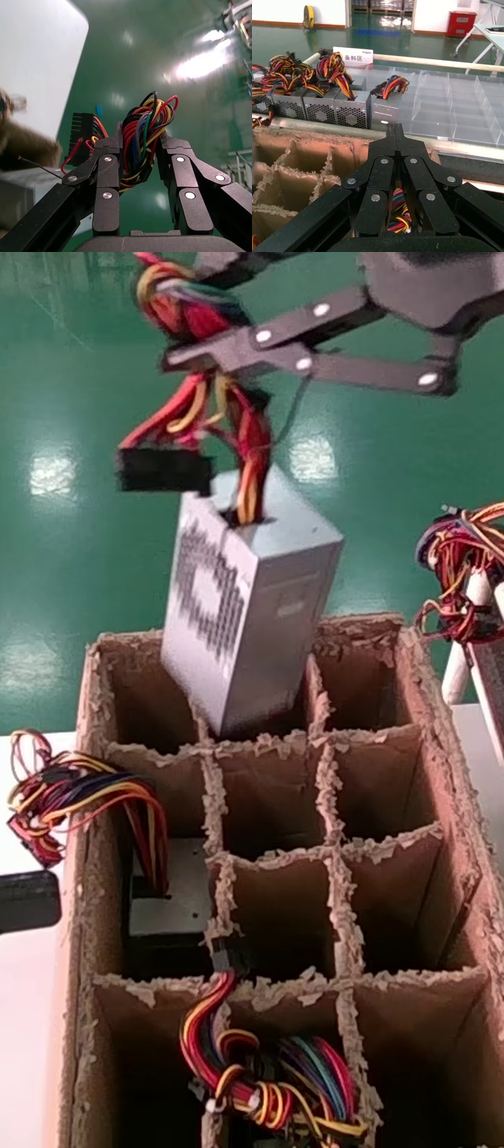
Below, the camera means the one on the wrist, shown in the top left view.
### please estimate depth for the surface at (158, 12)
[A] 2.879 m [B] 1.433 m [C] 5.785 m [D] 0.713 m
[A]

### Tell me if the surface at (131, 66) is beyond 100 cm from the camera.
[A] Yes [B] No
[A]

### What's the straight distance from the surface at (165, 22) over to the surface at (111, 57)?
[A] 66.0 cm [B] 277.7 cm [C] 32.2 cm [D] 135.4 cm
[D]

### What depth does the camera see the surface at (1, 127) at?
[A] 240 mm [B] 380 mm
[B]

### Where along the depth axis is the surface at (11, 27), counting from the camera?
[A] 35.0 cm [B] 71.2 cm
[B]

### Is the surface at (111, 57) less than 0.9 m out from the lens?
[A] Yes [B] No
[B]

